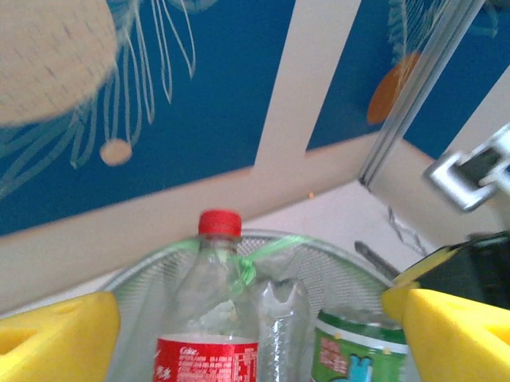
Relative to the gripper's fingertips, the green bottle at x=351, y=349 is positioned 6.1 centimetres right, 11.0 centimetres down and 6.9 centimetres forward.
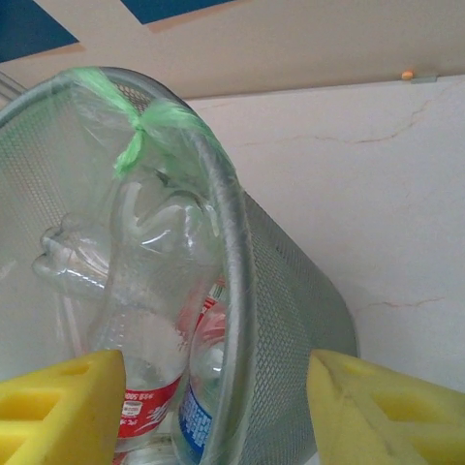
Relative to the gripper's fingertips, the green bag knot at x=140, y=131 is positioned 3.4 centimetres left, 3.6 centimetres up and 10.5 centimetres forward.
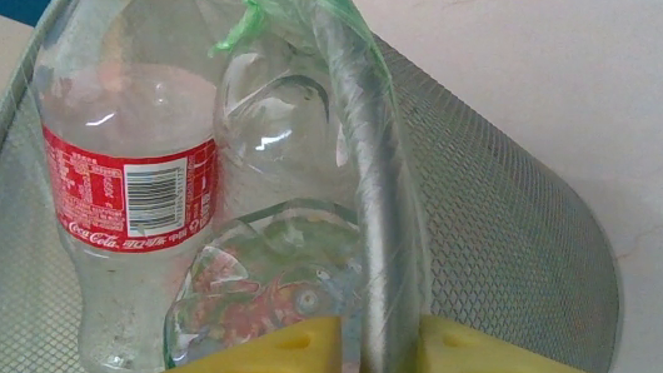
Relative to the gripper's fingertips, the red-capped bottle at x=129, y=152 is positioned 7.9 centimetres left, 0.6 centimetres up and 7.1 centimetres forward.
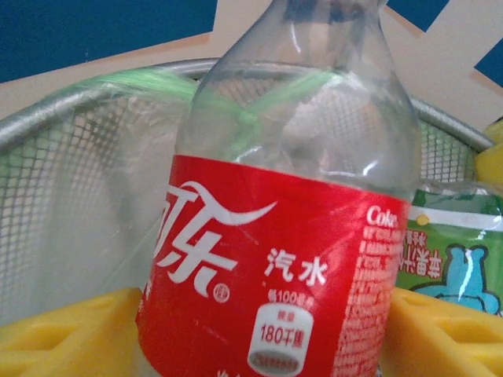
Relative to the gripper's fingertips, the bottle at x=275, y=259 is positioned 0.3 centimetres right, 3.2 centimetres up and 1.9 centimetres back.
